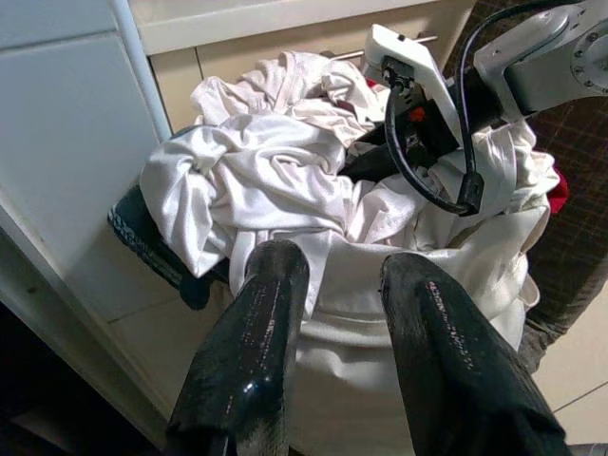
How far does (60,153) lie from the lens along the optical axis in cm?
27.8

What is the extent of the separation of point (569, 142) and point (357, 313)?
14.62 inches

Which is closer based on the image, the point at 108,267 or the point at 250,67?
the point at 108,267

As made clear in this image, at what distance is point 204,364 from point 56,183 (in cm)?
29.1

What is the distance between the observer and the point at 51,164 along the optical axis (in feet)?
0.92

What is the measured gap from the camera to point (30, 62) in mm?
233

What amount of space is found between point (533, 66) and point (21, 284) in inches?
17.17

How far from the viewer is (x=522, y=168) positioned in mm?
299

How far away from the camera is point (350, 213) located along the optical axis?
10.59 inches

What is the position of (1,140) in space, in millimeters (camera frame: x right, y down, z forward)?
(-201, -57, 253)

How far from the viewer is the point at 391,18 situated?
581 mm

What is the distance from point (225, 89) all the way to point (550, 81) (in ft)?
1.23

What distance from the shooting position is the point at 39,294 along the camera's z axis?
0.36 m

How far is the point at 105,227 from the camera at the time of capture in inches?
13.15

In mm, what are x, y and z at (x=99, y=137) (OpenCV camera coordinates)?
(-153, -66, 284)

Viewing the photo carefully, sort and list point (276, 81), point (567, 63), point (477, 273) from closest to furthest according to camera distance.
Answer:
1. point (567, 63)
2. point (477, 273)
3. point (276, 81)

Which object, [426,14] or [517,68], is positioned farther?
[426,14]

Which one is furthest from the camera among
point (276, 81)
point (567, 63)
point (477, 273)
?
point (276, 81)

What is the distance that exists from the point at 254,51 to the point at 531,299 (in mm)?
460

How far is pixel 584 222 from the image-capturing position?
0.47 m

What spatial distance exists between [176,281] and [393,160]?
19.1cm

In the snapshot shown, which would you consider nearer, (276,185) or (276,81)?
(276,185)

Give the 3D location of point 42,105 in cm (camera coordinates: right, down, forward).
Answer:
(-17.3, -7.9, 25.2)
